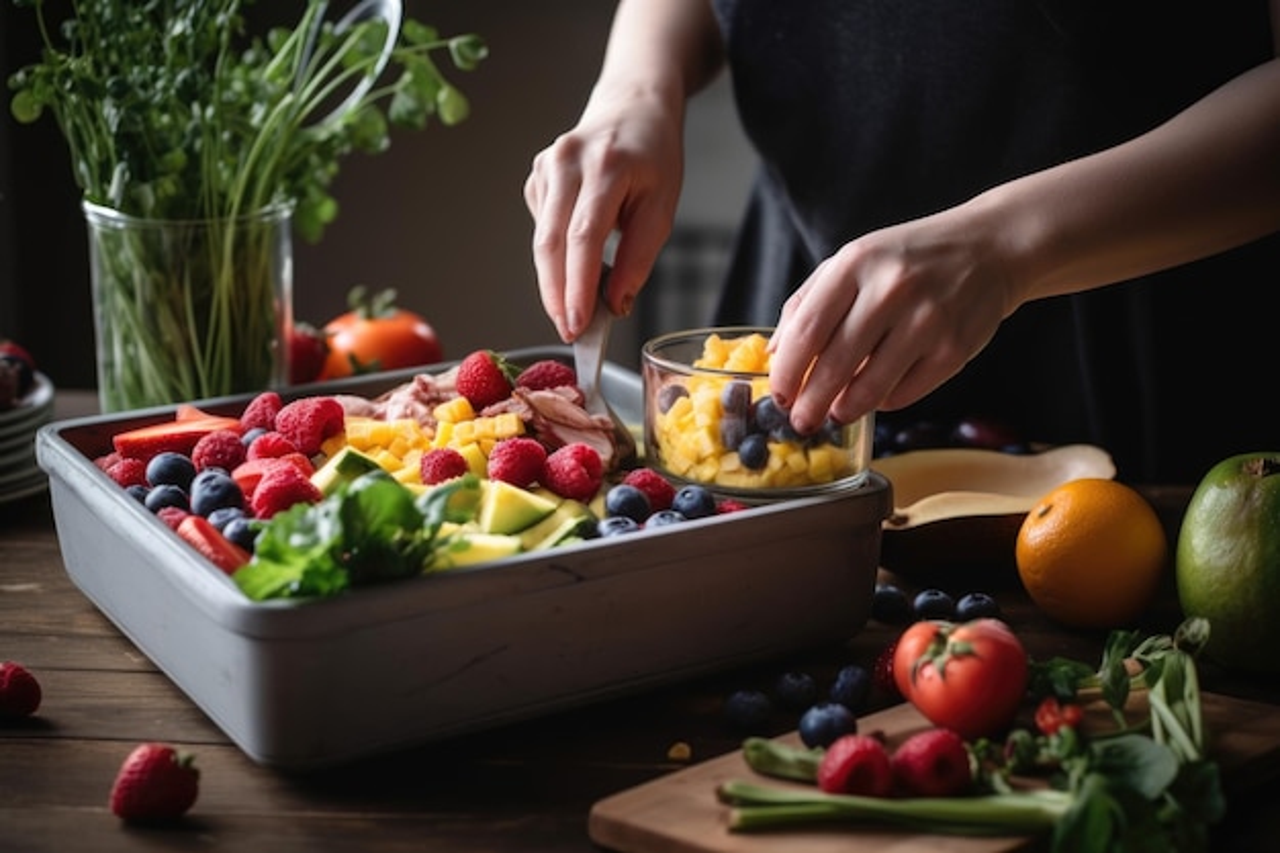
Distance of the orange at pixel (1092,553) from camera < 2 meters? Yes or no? yes
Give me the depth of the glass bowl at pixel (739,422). 1.30 meters
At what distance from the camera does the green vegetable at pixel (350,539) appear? 1.14 meters
